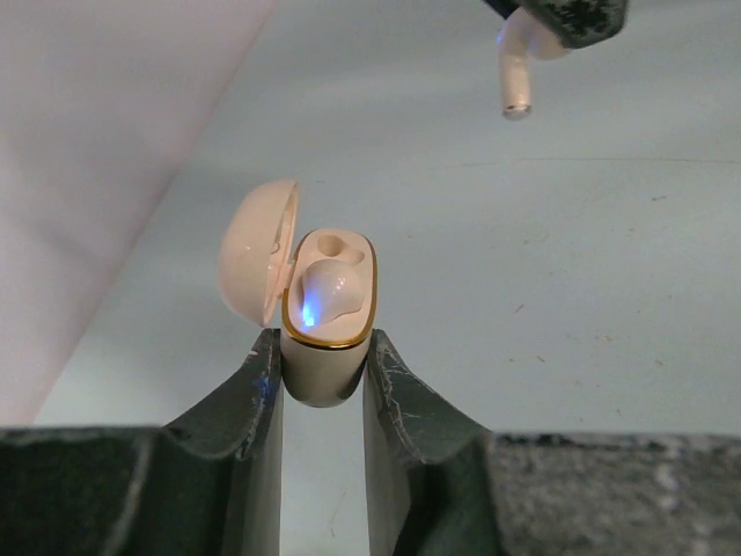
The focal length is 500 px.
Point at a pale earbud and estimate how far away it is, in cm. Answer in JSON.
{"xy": [331, 280], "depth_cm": 11.8}
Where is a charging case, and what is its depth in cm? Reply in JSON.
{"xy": [259, 277], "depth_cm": 11.2}
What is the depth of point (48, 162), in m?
0.522
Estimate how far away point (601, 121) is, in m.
0.358
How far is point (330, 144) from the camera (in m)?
0.499
